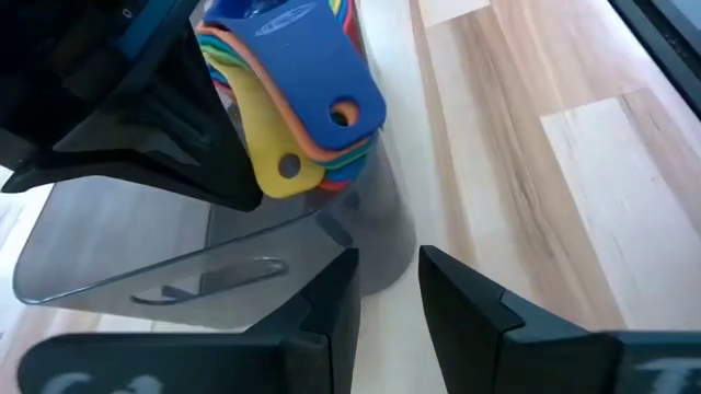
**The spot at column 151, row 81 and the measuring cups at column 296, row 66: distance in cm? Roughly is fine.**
Just about 5 cm.

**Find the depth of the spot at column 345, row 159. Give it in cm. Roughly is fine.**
It's about 13 cm away.

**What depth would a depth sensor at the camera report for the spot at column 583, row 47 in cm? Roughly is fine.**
Roughly 18 cm.

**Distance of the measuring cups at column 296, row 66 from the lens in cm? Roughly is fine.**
Roughly 13 cm.

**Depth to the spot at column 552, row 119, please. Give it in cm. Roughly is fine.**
Around 17 cm.

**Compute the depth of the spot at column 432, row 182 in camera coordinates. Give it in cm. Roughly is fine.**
18 cm.

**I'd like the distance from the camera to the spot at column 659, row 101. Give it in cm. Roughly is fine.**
15 cm, roughly.

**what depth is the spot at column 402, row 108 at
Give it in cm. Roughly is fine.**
Looks like 21 cm.

